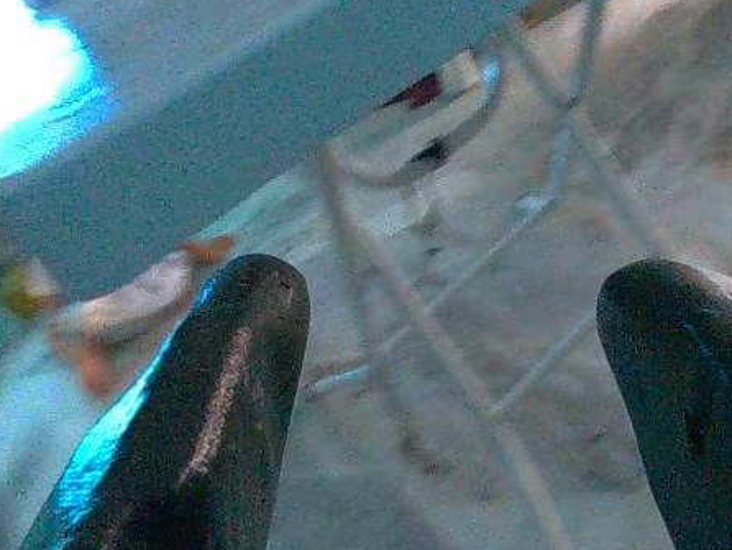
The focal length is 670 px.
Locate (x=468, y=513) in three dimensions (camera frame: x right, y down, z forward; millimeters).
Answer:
(131, 302, 848)

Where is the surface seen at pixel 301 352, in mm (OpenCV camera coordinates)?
(-10, 12, 102)

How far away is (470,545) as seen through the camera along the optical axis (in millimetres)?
825

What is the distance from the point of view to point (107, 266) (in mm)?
231

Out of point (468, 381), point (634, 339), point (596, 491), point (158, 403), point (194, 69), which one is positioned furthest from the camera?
point (468, 381)

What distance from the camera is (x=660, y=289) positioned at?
0.275ft

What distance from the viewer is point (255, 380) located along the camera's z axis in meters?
0.076

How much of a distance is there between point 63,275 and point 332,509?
2.531 ft

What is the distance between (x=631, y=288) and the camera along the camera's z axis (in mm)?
92

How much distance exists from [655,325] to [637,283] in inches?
0.41

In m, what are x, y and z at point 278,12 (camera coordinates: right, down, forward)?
(-0.030, -0.092, 0.231)

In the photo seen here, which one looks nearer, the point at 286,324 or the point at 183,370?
the point at 183,370

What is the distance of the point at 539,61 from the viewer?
2.710 feet

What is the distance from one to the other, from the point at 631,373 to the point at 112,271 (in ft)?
0.614

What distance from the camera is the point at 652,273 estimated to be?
0.089 m

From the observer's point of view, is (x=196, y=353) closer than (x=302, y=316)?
Yes

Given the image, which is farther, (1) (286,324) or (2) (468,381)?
(2) (468,381)

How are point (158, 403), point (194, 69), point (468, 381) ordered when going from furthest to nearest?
1. point (468, 381)
2. point (194, 69)
3. point (158, 403)

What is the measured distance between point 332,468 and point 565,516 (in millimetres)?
332

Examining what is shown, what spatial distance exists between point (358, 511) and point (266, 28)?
790 mm

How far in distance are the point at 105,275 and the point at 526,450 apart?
73.7 cm

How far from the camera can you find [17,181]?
205mm

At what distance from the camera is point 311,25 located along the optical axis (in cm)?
22.8
